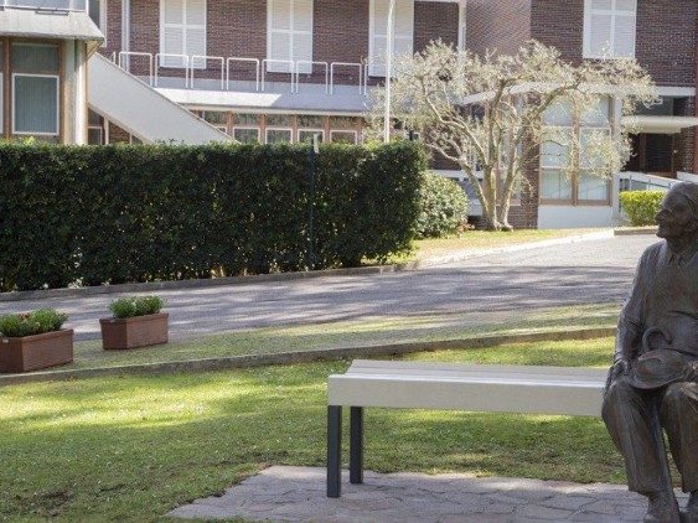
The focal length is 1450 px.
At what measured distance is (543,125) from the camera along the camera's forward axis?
36257mm

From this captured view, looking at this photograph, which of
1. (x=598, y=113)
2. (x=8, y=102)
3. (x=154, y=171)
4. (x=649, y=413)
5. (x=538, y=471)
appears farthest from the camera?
(x=598, y=113)

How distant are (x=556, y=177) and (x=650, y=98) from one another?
10.7 feet

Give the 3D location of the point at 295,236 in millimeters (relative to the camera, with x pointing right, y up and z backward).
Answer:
(-951, 454, -25972)

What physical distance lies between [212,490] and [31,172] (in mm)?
16951

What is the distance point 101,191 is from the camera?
80.7 feet

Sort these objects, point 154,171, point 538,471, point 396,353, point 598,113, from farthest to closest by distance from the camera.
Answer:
point 598,113 > point 154,171 > point 396,353 > point 538,471

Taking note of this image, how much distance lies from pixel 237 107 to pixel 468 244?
14.0m

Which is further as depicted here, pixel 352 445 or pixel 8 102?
pixel 8 102

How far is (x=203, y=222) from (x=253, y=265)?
1.20 metres

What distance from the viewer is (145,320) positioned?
49.7 ft

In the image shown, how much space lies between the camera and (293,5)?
145 feet

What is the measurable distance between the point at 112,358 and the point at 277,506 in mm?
7001

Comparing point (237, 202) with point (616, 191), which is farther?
point (616, 191)

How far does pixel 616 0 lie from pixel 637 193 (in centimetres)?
709

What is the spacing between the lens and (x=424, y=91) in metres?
36.0

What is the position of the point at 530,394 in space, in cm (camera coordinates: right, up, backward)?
(93, -69, -748)

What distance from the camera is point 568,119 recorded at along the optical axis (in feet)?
124

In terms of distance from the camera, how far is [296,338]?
49.3ft

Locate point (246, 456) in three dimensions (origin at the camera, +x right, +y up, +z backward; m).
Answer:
(-0.64, -1.21, -9.01)

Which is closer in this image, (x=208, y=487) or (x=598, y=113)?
(x=208, y=487)

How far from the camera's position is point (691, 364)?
7016mm

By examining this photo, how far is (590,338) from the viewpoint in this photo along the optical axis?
45.4 feet
